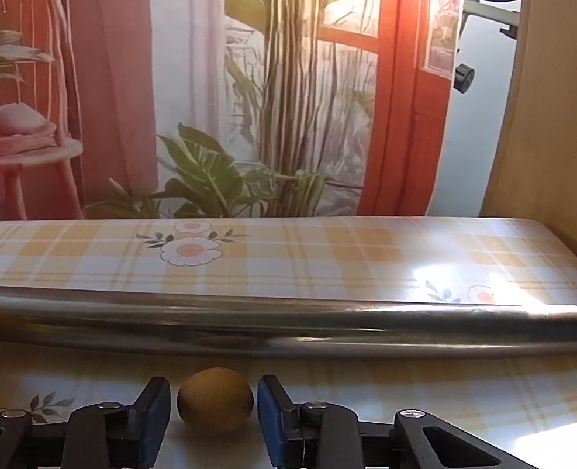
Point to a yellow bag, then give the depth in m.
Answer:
no yellow bag in this image
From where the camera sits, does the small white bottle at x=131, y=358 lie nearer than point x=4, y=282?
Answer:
not found
the depth at point x=227, y=1 (m)? No need to be exact.
Answer:
0.47 m
Depth to point x=479, y=268, please. (Unit: m) No need to be exact.
Answer:
0.29 m
What's the range from the camera to the pole at x=234, y=327 (m)? No need to be exact.
Answer:
0.18 m
